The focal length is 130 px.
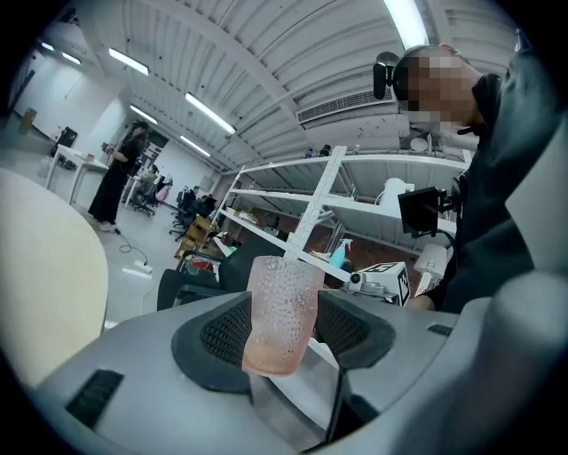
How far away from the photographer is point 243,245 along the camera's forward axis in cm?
114.2

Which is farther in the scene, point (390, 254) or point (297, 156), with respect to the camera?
point (297, 156)

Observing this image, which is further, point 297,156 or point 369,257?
point 297,156

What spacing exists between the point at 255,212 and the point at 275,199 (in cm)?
115.2

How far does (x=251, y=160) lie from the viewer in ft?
13.60

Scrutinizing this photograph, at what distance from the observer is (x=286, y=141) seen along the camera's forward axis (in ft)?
8.63

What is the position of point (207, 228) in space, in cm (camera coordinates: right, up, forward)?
(-134.0, -6.7, 211.2)

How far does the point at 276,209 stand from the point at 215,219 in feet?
3.94

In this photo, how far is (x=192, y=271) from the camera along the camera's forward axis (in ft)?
4.11

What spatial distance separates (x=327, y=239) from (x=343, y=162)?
850 millimetres

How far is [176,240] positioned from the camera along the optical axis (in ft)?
7.60

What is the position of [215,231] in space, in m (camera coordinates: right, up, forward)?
(-1.221, -0.114, 2.180)

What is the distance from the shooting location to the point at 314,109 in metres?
1.39

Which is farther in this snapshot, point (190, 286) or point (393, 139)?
point (393, 139)

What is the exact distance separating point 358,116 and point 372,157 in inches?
33.43

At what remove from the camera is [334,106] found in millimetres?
1207

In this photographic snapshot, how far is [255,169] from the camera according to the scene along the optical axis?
2085 mm

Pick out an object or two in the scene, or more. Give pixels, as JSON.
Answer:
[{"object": "cup", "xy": [282, 315]}]
